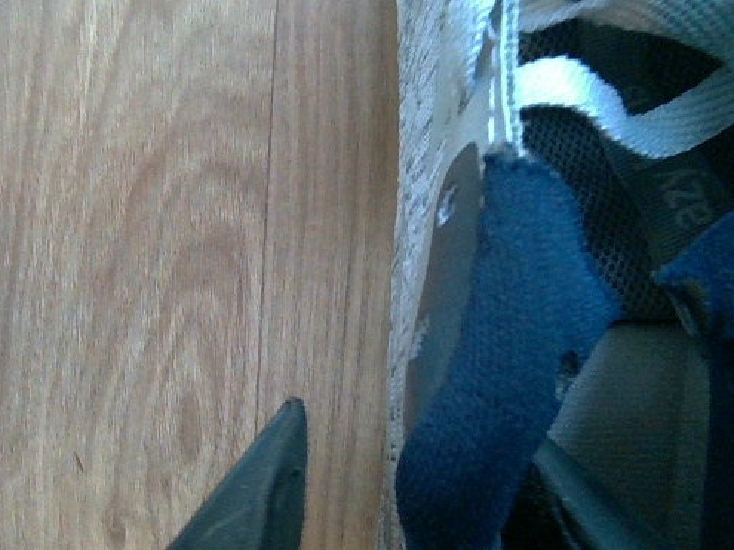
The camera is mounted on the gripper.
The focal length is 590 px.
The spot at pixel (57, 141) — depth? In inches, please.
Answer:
Somewhere near 7.7 inches.
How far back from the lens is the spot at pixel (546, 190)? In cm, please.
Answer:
The camera is 6.4 centimeters from the spot at pixel (546, 190).
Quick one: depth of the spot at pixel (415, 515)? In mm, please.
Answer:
That's 65 millimeters.
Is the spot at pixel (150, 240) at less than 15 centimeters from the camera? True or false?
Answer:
false
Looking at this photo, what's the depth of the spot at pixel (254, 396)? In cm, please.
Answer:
Looks like 18.6 centimeters.
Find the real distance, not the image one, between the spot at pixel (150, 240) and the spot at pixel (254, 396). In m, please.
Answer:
Just about 0.061 meters.
